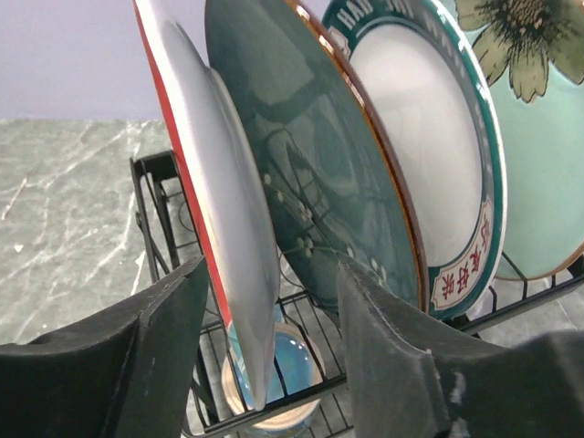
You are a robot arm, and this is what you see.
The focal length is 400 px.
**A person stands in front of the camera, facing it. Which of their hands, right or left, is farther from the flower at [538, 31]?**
right

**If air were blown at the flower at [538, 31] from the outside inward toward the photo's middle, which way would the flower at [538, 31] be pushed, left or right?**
left

